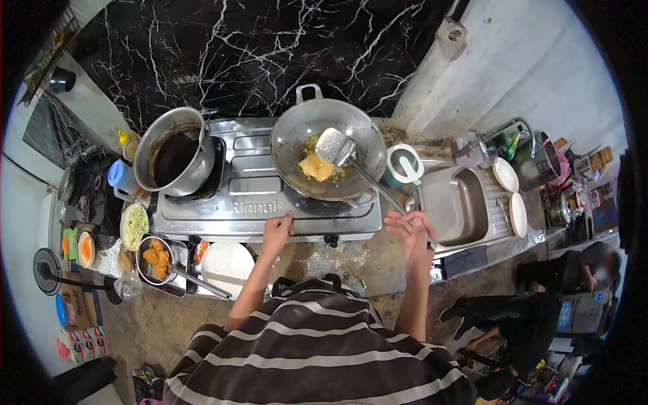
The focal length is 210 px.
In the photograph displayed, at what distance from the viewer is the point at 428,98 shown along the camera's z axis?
0.562 meters

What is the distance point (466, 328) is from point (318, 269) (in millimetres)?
1790

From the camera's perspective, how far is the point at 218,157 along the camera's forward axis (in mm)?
575

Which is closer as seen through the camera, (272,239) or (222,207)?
(272,239)

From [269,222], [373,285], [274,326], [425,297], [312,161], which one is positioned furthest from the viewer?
[373,285]

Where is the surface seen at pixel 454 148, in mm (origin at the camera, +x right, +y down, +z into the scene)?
(596, -231, 737)

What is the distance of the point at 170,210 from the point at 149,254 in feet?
0.782

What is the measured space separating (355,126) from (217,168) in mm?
423

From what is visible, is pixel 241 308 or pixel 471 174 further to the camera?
pixel 471 174

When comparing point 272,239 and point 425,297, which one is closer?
point 425,297

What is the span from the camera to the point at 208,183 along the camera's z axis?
1.814 ft

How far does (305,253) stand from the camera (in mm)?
646

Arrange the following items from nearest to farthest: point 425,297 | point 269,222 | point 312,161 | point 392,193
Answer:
point 425,297
point 269,222
point 312,161
point 392,193

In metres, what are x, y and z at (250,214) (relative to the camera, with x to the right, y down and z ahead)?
(-0.179, 0.035, 0.541)

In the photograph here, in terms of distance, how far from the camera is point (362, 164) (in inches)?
21.44

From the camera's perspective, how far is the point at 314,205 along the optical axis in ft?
1.818

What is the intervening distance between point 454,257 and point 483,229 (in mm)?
342

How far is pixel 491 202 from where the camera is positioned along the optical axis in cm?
71.4

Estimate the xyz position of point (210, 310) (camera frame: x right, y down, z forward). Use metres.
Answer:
(-0.831, 0.846, 1.301)

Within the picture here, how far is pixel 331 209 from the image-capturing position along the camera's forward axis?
1.809 ft

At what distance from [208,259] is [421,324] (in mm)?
636

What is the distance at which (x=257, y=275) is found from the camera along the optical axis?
0.425 meters

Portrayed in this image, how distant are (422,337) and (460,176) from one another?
839mm
